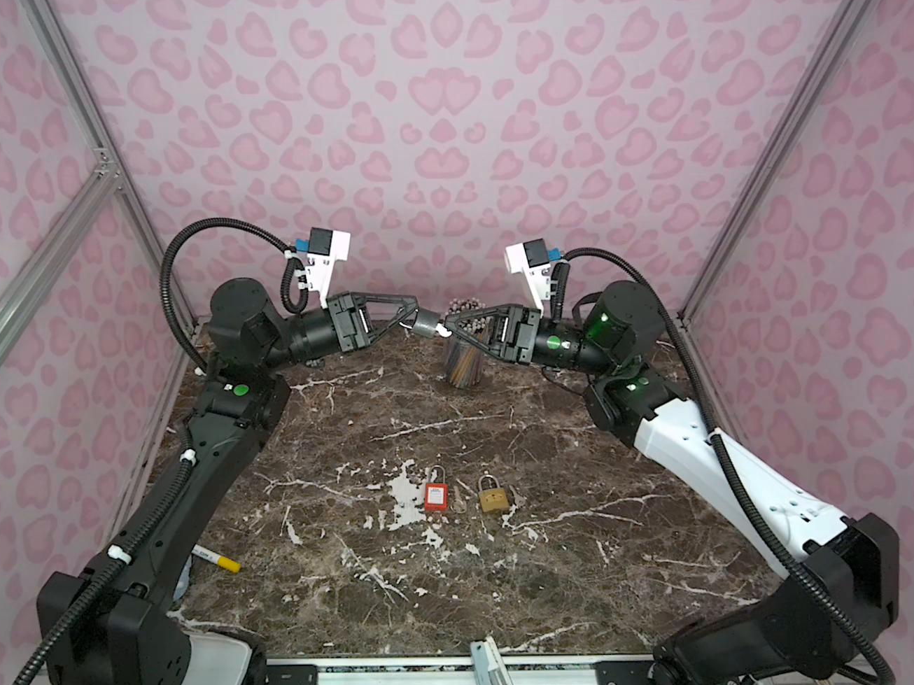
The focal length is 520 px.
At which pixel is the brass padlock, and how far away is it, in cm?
(493, 498), 92.9 cm
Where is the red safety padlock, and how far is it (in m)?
(437, 497), 0.926 m
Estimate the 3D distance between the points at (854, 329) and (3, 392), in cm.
127.6
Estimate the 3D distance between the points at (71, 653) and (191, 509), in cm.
13.2
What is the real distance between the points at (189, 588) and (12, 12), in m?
0.89
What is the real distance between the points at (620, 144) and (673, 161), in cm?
11.2
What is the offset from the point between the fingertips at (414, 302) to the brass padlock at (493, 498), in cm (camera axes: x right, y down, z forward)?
14.2, 31.3, 30.4
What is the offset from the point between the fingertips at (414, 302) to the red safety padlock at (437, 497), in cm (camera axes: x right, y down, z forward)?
4.2, 31.0, 30.1
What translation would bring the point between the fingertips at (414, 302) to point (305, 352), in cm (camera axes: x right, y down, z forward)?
-12.3, 6.0, -3.4
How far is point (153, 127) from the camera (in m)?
0.93
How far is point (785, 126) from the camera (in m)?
0.90
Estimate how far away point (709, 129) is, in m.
0.93
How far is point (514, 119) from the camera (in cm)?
92.6
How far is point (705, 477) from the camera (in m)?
0.50
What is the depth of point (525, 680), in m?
0.76
